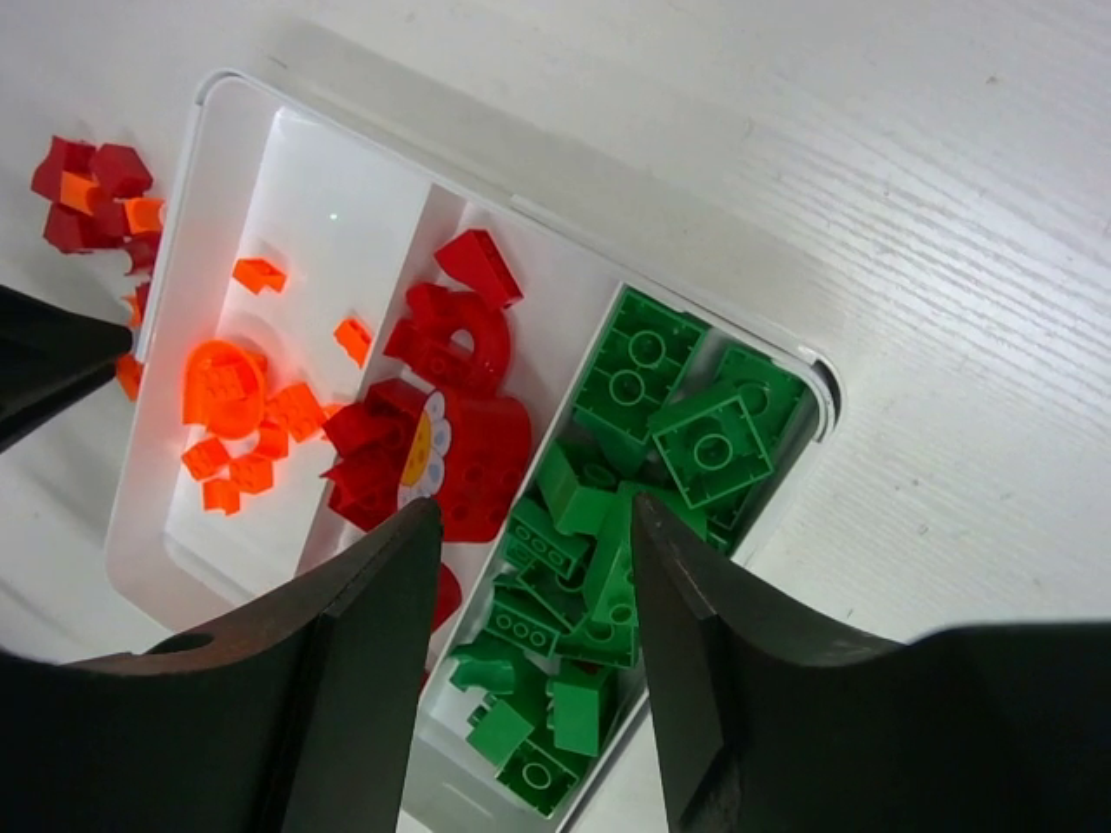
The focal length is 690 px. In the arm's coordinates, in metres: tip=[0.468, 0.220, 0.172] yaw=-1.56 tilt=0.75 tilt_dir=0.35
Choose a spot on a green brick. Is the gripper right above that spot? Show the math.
Green brick: pixel (707, 441)
Where the gripper would land: (632, 425)
Gap right in the picture ~ 0.028 m
Gap up in the picture ~ -0.003 m
Picture right, in the arm's axes = (cos(yaw), sin(yaw)) = (cos(-1.56), sin(-1.56)) = (0.011, -1.000)
Picture up, in the arm's axes = (-sin(yaw), cos(yaw)) = (1.000, 0.011)
Move = gap right * picture right + gap up * picture up = 0.028 * (0.011, -1.000) + (-0.003) * (1.000, 0.011) = (-0.003, -0.028) m
New position = tip + move = (0.468, 0.220) + (-0.003, -0.028) = (0.465, 0.192) m
Length of the move = sqrt((-0.003)**2 + (-0.028)**2) = 0.028 m
Lined up (within 0.02 m)? 0.028 >= 0.02, so no
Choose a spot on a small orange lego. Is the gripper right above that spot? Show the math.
Small orange lego: pixel (256, 273)
Where the gripper would land: (632, 425)
Gap right in the picture ~ -0.172 m
Gap up in the picture ~ 0.059 m
Picture right, in the arm's axes = (cos(yaw), sin(yaw)) = (cos(-1.56), sin(-1.56)) = (0.011, -1.000)
Picture up, in the arm's axes = (-sin(yaw), cos(yaw)) = (1.000, 0.011)
Move = gap right * picture right + gap up * picture up = -0.172 * (0.011, -1.000) + 0.059 * (1.000, 0.011) = (0.057, 0.173) m
New position = tip + move = (0.468, 0.220) + (0.057, 0.173) = (0.525, 0.393) m
Length of the move = sqrt(0.057**2 + 0.173**2) = 0.182 m
Lined up (within 0.02 m)? 0.182 >= 0.02, so no
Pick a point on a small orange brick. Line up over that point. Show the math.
Small orange brick: pixel (205, 459)
Where the gripper would land: (632, 425)
Gap right in the picture ~ -0.220 m
Gap up in the picture ~ -0.031 m
Picture right, in the arm's axes = (cos(yaw), sin(yaw)) = (cos(-1.56), sin(-1.56)) = (0.011, -1.000)
Picture up, in the arm's axes = (-sin(yaw), cos(yaw)) = (1.000, 0.011)
Move = gap right * picture right + gap up * picture up = -0.220 * (0.011, -1.000) + (-0.031) * (1.000, 0.011) = (-0.033, 0.220) m
New position = tip + move = (0.468, 0.220) + (-0.033, 0.220) = (0.435, 0.440) m
Length of the move = sqrt((-0.033)**2 + 0.220**2) = 0.222 m
Lined up to begin with (within 0.02 m)? 0.222 >= 0.02, so no
